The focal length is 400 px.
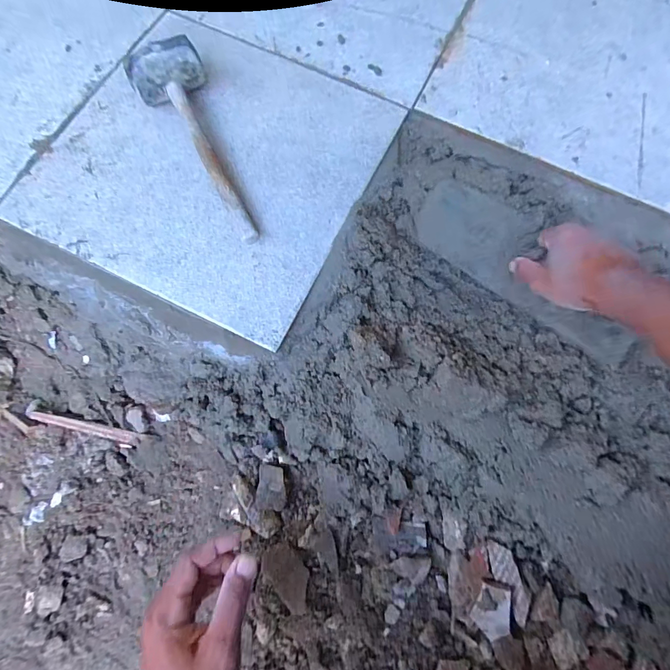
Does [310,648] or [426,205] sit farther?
[426,205]

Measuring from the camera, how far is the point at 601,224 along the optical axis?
55.5cm

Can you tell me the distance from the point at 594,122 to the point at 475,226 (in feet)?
0.870

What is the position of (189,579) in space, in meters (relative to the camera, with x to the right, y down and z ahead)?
(-0.118, 0.198, 0.325)

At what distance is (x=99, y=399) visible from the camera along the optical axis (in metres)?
0.508

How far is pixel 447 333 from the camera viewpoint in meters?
0.475

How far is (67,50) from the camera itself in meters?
0.580

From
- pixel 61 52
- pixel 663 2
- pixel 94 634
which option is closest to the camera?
pixel 94 634

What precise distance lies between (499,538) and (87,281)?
0.579 metres

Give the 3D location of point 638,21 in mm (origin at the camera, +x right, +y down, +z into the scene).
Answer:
(484, -499, 639)

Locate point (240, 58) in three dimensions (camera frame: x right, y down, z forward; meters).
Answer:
(-0.139, -0.404, 0.588)

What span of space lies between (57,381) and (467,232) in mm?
557

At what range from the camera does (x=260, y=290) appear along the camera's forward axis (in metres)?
0.480

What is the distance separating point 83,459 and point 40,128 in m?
0.443

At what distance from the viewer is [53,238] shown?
491 mm

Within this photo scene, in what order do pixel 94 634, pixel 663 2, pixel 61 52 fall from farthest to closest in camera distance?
pixel 663 2 → pixel 61 52 → pixel 94 634

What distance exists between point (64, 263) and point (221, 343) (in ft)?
0.711

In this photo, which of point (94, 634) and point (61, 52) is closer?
point (94, 634)

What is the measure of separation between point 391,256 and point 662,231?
373 mm

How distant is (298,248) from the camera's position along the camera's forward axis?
19.64 inches

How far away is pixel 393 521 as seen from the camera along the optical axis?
467 mm

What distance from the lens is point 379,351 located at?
0.433 m

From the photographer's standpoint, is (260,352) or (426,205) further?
(426,205)
